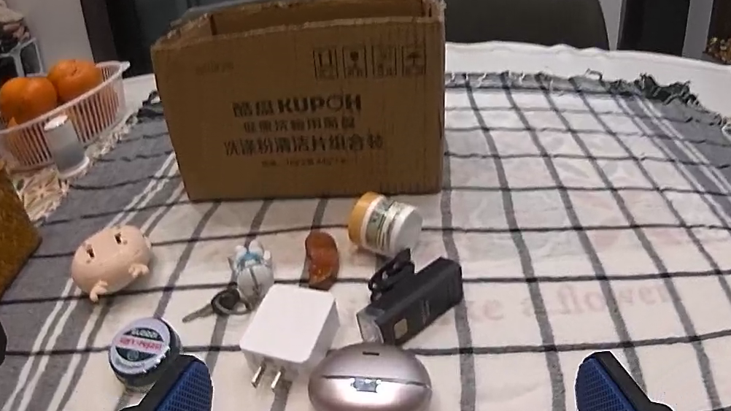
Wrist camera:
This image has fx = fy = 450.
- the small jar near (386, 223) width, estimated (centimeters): 5
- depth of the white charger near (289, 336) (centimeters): 24
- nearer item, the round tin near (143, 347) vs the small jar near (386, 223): round tin
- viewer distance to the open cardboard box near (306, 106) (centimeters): 33
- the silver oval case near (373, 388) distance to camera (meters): 0.21
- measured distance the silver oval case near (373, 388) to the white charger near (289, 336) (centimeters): 6
